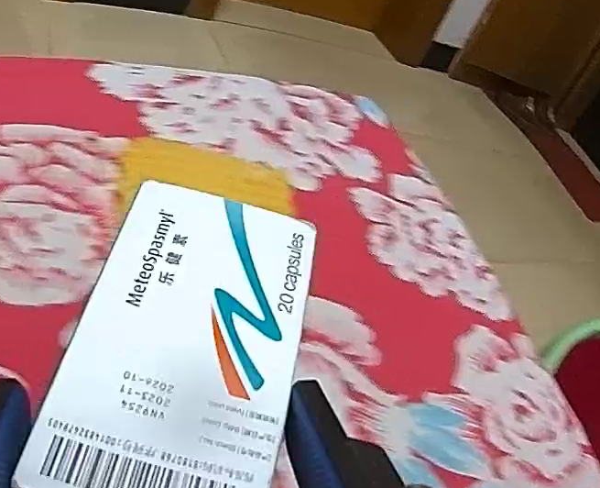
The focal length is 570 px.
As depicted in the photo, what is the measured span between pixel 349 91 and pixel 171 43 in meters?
0.58

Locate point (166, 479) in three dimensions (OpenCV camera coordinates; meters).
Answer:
(-0.024, 0.045, 0.098)

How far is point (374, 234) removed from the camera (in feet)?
1.02

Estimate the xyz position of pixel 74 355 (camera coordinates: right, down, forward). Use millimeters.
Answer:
(-46, 23, 108)

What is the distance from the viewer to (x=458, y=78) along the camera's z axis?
2.30m

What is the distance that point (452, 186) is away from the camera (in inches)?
63.38

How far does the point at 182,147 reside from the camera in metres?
0.26

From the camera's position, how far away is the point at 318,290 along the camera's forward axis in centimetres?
26.2

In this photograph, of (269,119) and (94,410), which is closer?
(94,410)

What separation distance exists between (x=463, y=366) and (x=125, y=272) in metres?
0.20

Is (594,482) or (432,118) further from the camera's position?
(432,118)

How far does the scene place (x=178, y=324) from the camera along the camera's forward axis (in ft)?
0.40

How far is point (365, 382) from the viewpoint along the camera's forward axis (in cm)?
23.7

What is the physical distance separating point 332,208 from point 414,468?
0.481 feet

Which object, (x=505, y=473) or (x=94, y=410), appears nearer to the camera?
(x=94, y=410)

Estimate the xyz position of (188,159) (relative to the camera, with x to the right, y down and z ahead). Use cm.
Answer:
(-5.2, -4.0, 25.8)

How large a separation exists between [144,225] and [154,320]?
0.089 ft

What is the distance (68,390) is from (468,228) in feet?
4.88

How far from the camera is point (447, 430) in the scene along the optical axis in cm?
23.9

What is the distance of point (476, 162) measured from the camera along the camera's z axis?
1.81m

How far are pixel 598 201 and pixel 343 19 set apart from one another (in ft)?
4.32

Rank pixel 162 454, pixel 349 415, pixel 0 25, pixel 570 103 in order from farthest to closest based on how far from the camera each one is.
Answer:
pixel 570 103 > pixel 0 25 > pixel 349 415 > pixel 162 454

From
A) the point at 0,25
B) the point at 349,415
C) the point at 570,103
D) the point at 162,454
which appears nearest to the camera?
the point at 162,454
